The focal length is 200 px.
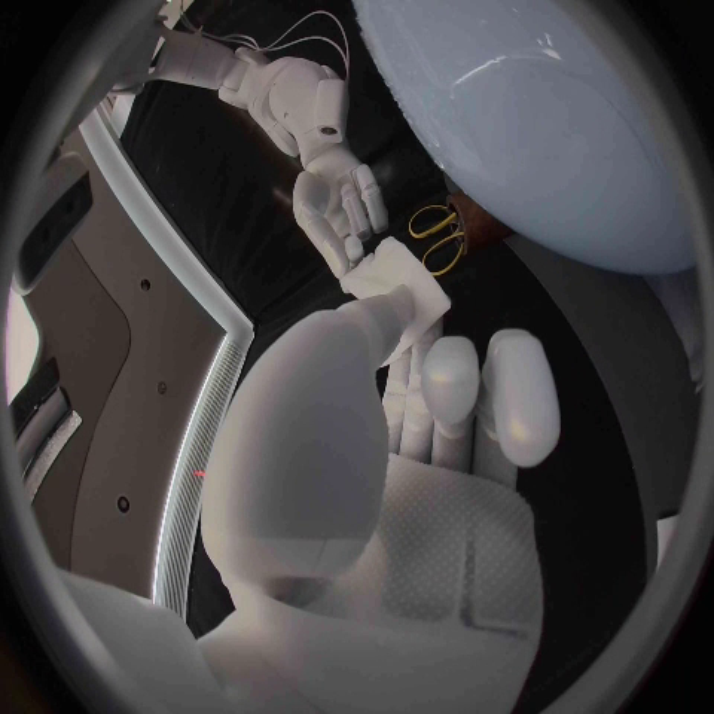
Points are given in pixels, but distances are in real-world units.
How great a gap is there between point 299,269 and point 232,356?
756 millimetres

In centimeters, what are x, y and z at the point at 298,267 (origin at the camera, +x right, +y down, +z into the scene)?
(-40.9, -49.5, 128.1)

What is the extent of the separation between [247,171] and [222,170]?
0.168 meters

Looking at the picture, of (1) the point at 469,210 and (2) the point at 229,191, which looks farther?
(2) the point at 229,191

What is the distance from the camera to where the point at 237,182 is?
2.832ft

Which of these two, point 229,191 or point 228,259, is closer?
point 229,191

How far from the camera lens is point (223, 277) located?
132.0 cm

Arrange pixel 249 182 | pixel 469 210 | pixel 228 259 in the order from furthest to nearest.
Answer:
pixel 228 259 > pixel 249 182 > pixel 469 210

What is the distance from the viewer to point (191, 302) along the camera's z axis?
1.122 m

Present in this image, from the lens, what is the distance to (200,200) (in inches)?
35.30

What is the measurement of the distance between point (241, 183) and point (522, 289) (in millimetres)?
1321

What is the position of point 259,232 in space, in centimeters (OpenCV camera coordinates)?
(-63.2, -64.0, 110.6)

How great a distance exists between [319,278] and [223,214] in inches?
28.76

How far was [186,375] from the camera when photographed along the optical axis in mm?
1061

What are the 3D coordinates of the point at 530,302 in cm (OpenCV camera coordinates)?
(27.0, -7.0, 24.7)

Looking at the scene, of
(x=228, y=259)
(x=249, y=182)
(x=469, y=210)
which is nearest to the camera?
(x=469, y=210)

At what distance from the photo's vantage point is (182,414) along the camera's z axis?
3.261ft

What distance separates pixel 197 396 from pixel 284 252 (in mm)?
988

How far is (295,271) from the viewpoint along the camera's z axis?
1.302 m

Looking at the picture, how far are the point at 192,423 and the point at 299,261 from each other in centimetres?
113.2

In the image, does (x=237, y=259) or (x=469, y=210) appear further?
(x=237, y=259)

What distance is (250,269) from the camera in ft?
4.232

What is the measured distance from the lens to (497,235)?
25.5 centimetres
